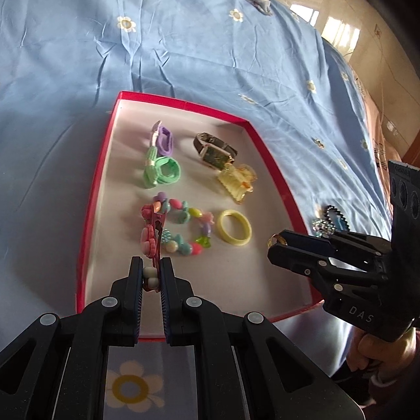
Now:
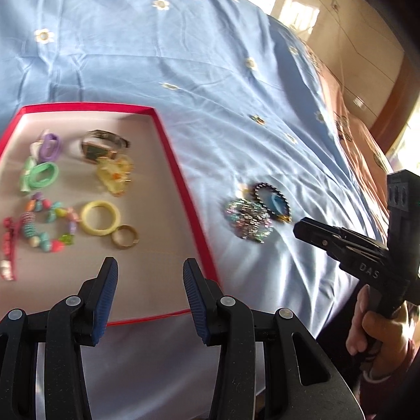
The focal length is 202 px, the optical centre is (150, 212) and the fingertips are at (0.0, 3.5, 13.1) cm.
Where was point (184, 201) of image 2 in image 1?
[290, 216]
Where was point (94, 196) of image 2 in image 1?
[219, 201]
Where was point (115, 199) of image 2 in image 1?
[237, 207]
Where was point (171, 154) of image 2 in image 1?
[276, 170]
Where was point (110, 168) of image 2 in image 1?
[238, 175]
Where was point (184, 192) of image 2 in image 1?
[292, 208]
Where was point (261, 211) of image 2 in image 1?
[332, 230]
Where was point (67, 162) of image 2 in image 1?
[183, 160]
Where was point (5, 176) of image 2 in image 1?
[113, 163]
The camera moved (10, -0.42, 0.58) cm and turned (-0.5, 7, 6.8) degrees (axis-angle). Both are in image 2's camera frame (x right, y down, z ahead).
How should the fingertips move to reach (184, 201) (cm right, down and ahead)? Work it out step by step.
In image 1: (290, 216)
Lens distortion: too large to triangulate
Depth ≈ 20.0 cm
Right of the camera = (x - centre x) * depth / focal length = (184 - 150) * 20.0 / 202 = 3.4 cm
Down from the camera = (y - centre y) * depth / focal length = (201 - 212) * 20.0 / 202 = -1.1 cm
Offset = (right, down, depth) - fingertips = (3.4, -1.1, 20.0) - (0.0, 3.5, 13.1) = (3.4, -4.6, 6.9) cm
Between the fingers? no
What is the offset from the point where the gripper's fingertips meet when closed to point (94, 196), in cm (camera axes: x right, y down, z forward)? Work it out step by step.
In image 1: (219, 201)
Lens distortion: small
With the camera's turn undone = (219, 201) rotated by (0.5, -7, -6.8) degrees = (191, 193)
Disparity in x = 191 - 94 = 97 px
Pixels from centre = 191 - 150 = 41 px
Depth = (focal length * move right - pixels from centre * move ahead) / disparity = (202 * 10 - 41 * 0.58) / 97 = (2020 - 23.78) / 97 = 1996.22 / 97 = 20.6 cm
Right of the camera ≈ -5.9 cm
Down from the camera ≈ -1.7 cm
Offset = (right, down, depth) - fingertips = (-5.9, -1.7, 20.6) - (0.0, 3.5, 13.1) = (-5.9, -5.2, 7.5) cm
Between the fingers? no
